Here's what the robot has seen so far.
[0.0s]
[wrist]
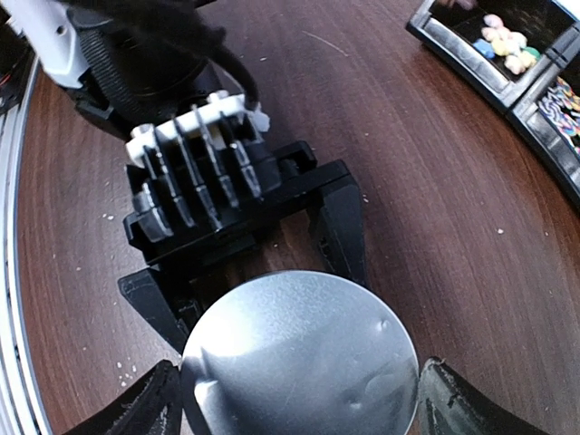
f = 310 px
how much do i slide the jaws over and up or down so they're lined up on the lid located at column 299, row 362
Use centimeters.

left: 0.0 cm / up: 0.6 cm

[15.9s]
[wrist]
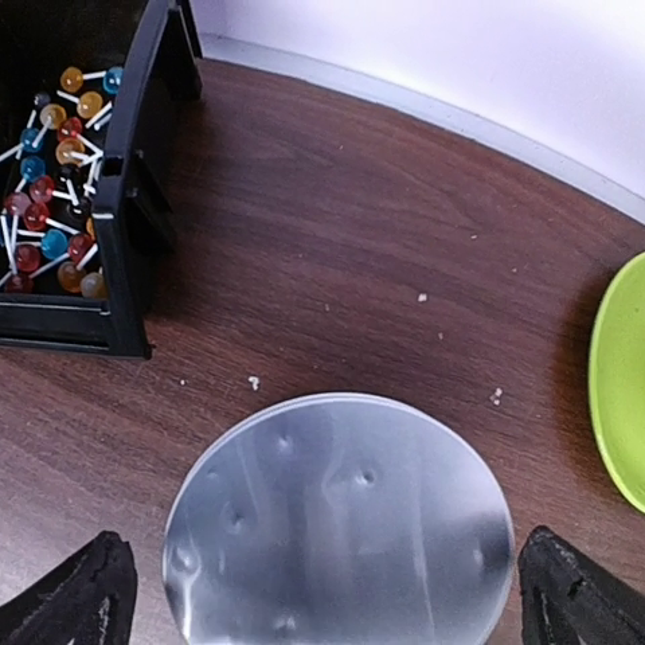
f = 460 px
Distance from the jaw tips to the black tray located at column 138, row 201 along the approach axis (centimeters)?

around 8.0 cm

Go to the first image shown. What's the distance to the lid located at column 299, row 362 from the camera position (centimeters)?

around 9.2 cm

